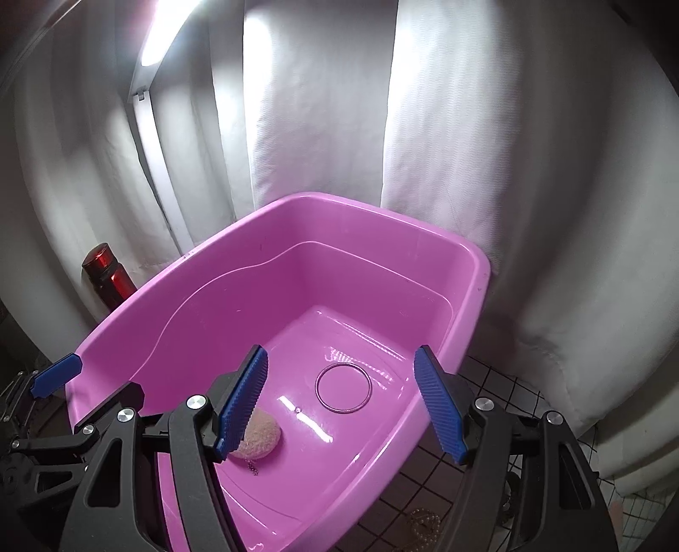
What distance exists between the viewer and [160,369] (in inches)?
9.04

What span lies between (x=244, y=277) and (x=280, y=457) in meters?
0.219

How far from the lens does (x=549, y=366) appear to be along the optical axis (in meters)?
0.257

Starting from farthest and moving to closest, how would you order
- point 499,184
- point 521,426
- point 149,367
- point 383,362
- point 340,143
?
point 383,362 → point 340,143 → point 149,367 → point 499,184 → point 521,426

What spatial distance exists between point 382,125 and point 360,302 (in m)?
0.229

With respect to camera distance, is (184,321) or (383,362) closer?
(184,321)

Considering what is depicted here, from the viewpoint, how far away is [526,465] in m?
0.053

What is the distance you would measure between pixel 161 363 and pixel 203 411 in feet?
0.747

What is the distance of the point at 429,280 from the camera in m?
0.262

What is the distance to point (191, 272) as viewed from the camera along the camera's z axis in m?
0.236

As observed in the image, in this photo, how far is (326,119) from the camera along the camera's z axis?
25.5cm

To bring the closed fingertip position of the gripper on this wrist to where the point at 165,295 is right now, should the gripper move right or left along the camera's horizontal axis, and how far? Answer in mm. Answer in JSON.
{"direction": "left", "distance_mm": 176}

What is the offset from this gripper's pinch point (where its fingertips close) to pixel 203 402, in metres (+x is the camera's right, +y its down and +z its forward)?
(-0.045, 0.000, -0.060)

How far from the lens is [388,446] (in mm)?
107

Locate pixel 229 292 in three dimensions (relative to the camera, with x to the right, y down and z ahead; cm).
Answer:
(-12.8, 0.4, 28.4)

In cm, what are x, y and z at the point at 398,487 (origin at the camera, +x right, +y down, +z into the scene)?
(6.4, 22.0, 22.6)

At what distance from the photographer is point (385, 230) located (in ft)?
0.877

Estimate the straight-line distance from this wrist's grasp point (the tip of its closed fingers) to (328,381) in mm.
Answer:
216

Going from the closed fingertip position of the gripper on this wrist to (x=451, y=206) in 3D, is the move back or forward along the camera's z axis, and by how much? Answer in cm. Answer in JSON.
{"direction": "forward", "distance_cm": 8.6}

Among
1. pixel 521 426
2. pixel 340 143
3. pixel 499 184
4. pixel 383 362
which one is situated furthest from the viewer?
pixel 383 362

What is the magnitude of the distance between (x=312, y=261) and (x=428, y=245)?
6.61 inches

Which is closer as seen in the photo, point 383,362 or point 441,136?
point 441,136

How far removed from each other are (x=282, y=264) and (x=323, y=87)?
227 mm

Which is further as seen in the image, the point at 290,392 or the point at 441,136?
the point at 290,392

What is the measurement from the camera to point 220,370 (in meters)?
0.306

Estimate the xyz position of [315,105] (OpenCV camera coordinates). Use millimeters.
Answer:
(-29, -204, 237)

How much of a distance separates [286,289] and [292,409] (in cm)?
16.2
